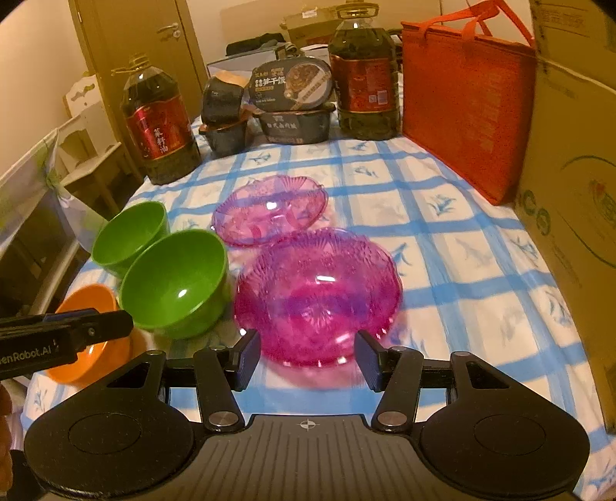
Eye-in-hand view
Q: please estimate depth for the point at <82, 178>
A: 118.8 cm
Q: Checking: how far is the point at <504, 385> from the point at <303, 133>?
A: 65.7 cm
Q: What is the Euclidean distance between the point at <83, 179> and the point at <183, 407>?
A: 158.9 cm
Q: Tell me the distance from the viewpoint to the point at <303, 133>.
A: 62.0 cm
Q: The point at <83, 179> is less than 200 cm from camera, true? (Y/N)
A: Y
Q: So how far away from us is the point at <296, 364> in this picture?
A: 25.7 cm
